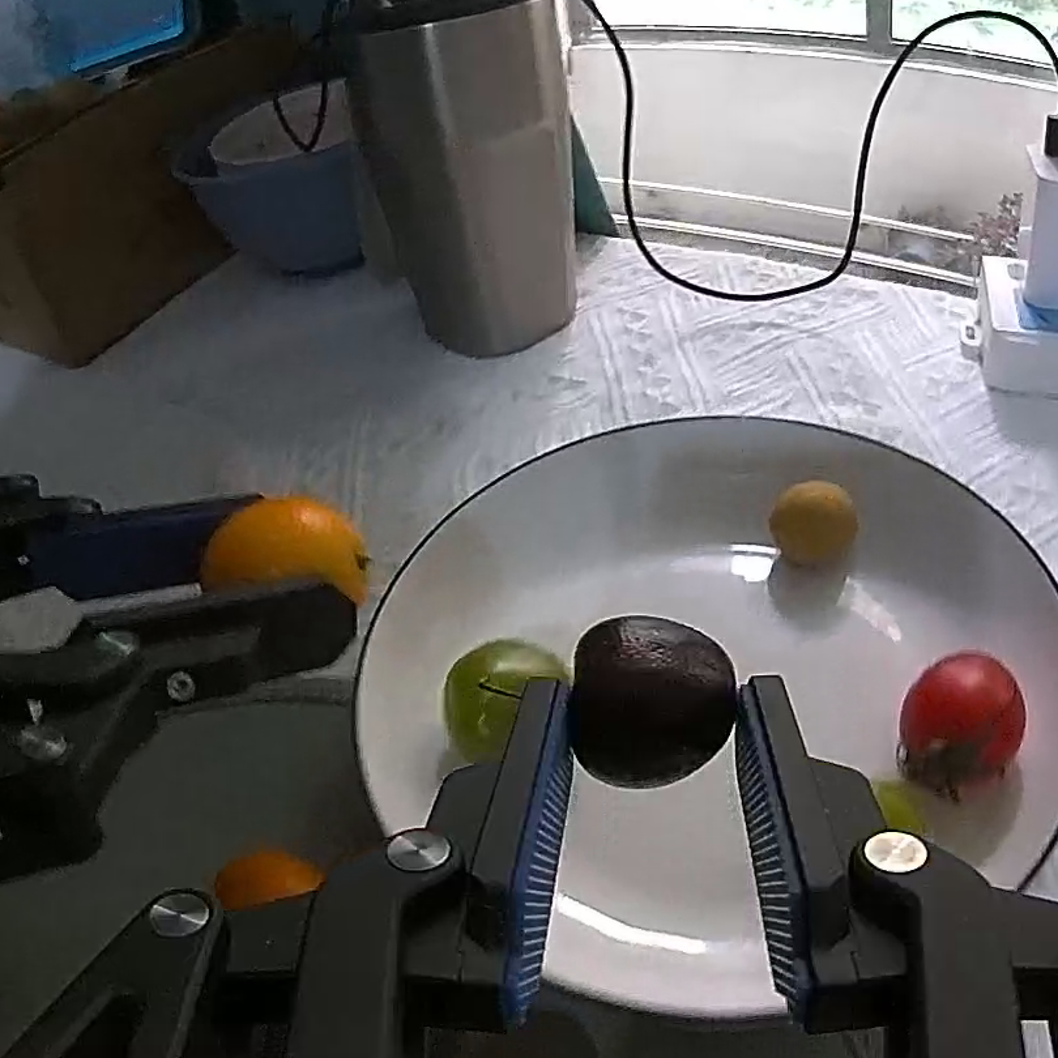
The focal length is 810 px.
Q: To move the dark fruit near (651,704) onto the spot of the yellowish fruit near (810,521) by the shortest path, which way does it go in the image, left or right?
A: Right
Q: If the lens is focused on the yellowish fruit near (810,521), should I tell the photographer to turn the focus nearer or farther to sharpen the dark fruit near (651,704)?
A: Nearer
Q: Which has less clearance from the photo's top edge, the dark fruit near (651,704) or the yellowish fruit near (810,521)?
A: The yellowish fruit
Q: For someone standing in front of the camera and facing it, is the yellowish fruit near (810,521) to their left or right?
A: Left
